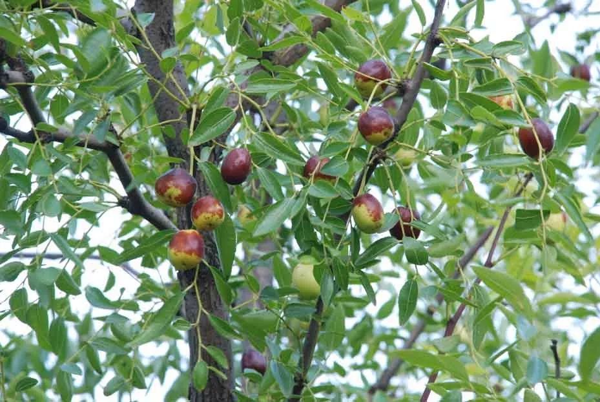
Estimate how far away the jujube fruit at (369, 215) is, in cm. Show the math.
Edges: (367, 193), (368, 233)
Real span ≈ 2.8 cm
Apparent span = √((368 - 367)² + (233 - 193)²) = 40 px
Focal length ≈ 2600 px
Distance = focal length × real span / apparent span = 2600 × 2.8 / 40 = 182.0 cm
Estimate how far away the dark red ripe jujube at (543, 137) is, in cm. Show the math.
Edges: (531, 119), (550, 151)
Real span ≈ 2.6 cm
Apparent span = √((550 - 531)² + (151 - 119)²) = 37 px
Distance = focal length × real span / apparent span = 2600 × 2.6 / 37 = 182.7 cm
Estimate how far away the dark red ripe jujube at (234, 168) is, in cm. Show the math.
Edges: (237, 147), (236, 185)
Real span ≈ 2.6 cm
Apparent span = √((237 - 236)² + (185 - 147)²) = 38 px
Distance = focal length × real span / apparent span = 2600 × 2.6 / 38 = 177.9 cm
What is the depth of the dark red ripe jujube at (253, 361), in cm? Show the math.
Edges: (241, 358), (266, 364)
Real span ≈ 2.1 cm
Apparent span = √((266 - 241)² + (364 - 358)²) = 26 px
Distance = focal length × real span / apparent span = 2600 × 2.1 / 26 = 210.0 cm
